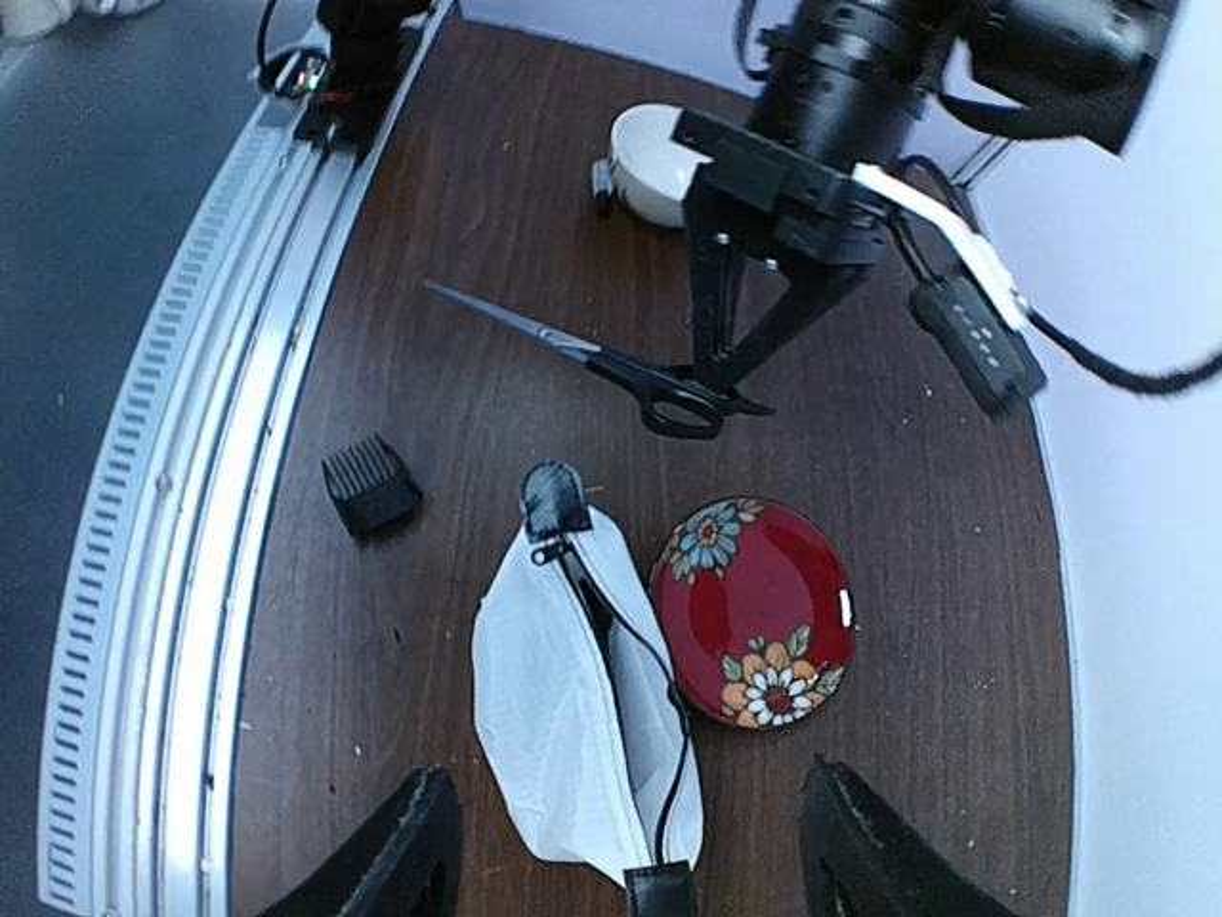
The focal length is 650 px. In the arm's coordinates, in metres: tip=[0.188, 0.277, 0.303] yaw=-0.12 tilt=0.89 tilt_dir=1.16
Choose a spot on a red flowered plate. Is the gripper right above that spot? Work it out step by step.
Red flowered plate: pixel (749, 587)
Spot straight below the gripper: (463, 748)
Gap right in the picture ≈ 0.186 m
Gap up in the picture ≈ 0.107 m
Picture right, in the arm's axes = (cos(yaw), sin(yaw)) = (cos(-0.12), sin(-0.12)) = (0.993, -0.120)
Picture up, in the arm's axes = (-sin(yaw), cos(yaw)) = (0.120, 0.993)
Move = gap right × picture right + gap up × picture up = 0.186 × (0.993, -0.120) + 0.107 × (0.120, 0.993) = (0.198, 0.084) m
Goal = tip + move = (0.188, 0.277) + (0.198, 0.084) = (0.386, 0.361) m
Length of the move = √(0.198² + 0.084²) = 0.215 m
Lined up (within 0.02 m)? 0.215 ≥ 0.02, so no
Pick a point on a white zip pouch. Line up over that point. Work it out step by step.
White zip pouch: pixel (579, 707)
Spot straight below the gripper: (463, 748)
Gap right in the picture ≈ 0.051 m
Gap up in the picture ≈ 0.024 m
Picture right, in the arm's axes = (cos(yaw), sin(yaw)) = (cos(-0.12), sin(-0.12)) = (0.993, -0.120)
Picture up, in the arm's axes = (-sin(yaw), cos(yaw)) = (0.120, 0.993)
Move = gap right × picture right + gap up × picture up = 0.051 × (0.993, -0.120) + 0.024 × (0.120, 0.993) = (0.054, 0.018) m
Goal = tip + move = (0.188, 0.277) + (0.054, 0.018) = (0.242, 0.295) m
Length of the move = √(0.054² + 0.018²) = 0.057 m
Lined up to begin with (within 0.02 m)? 0.057 ≥ 0.02, so no
